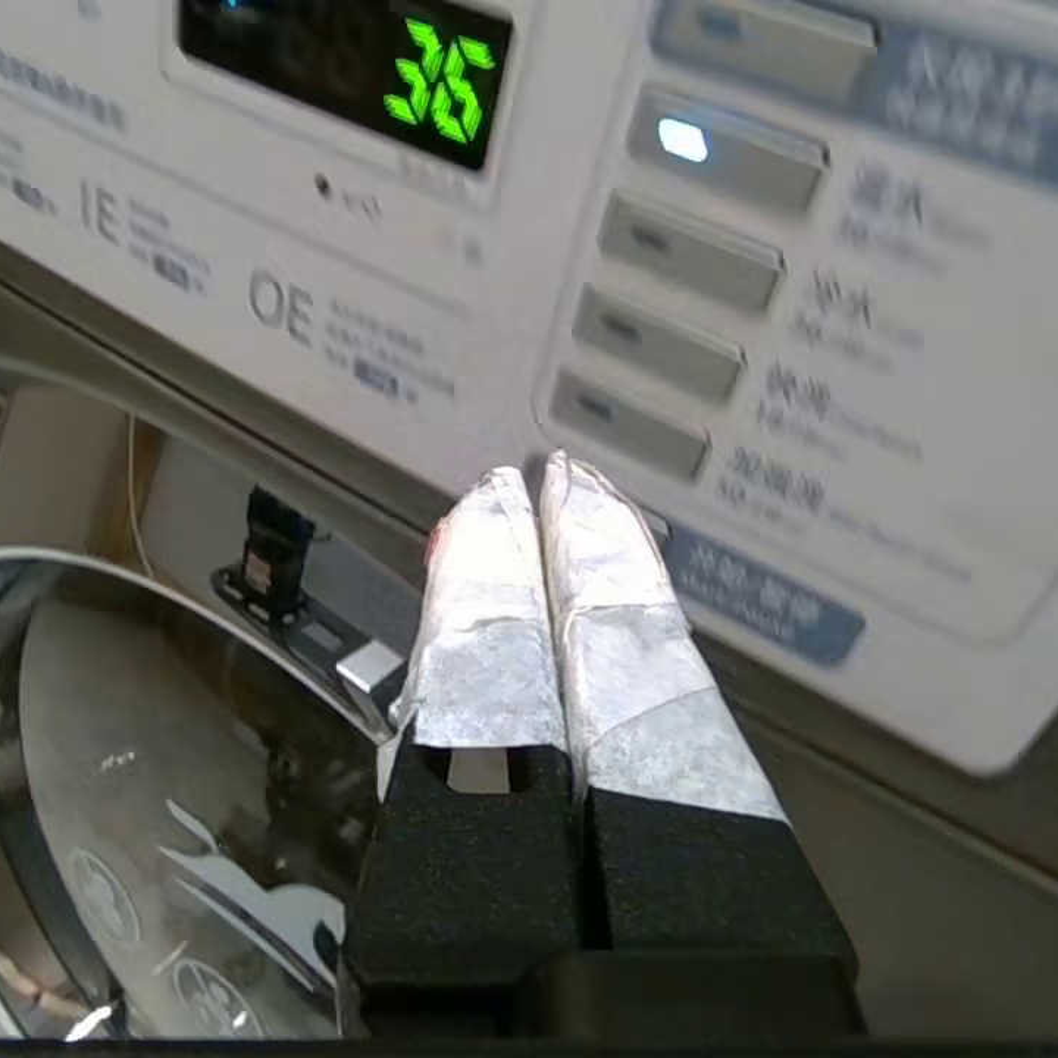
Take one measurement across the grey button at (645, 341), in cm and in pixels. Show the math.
Actual size: about 2.9 cm
Opposite edges: (577, 314), (735, 378)
Size in pixels = sqrt((735 - 577)^2 + (378 - 314)^2) = 170 px
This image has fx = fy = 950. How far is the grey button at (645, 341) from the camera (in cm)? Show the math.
Distance = focal length * actual size / size in pixels = 950 * 2.9 / 170 = 16.2 cm
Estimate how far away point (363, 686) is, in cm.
24.9
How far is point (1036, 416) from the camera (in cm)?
13.3
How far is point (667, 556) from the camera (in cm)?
17.7
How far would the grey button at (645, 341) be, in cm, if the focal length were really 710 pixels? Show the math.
Distance = focal length * actual size / size in pixels = 710 * 2.9 / 170 = 12.1 cm
